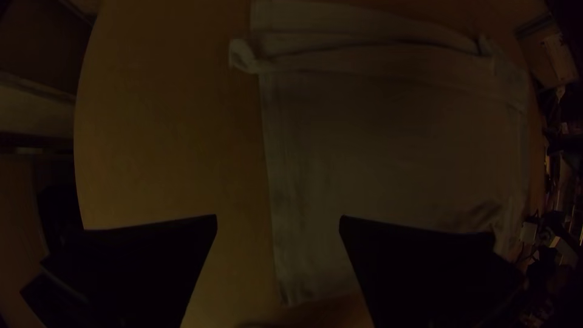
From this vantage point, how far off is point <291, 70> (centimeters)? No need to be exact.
~20 cm.
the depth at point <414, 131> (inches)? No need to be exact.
~8 in.
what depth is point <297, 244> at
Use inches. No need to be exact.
~8 in.
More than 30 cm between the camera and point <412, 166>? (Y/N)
N.
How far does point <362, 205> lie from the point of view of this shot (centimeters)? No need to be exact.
~21 cm.
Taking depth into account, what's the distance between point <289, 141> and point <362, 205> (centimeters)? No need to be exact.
~10 cm.
